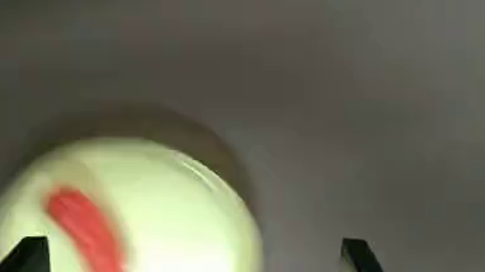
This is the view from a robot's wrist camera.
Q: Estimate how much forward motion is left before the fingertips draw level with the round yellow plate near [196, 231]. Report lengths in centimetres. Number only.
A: 20.4
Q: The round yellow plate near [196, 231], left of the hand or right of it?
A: left
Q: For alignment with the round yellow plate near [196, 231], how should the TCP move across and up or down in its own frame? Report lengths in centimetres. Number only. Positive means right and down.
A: (-1.6, 8.5)
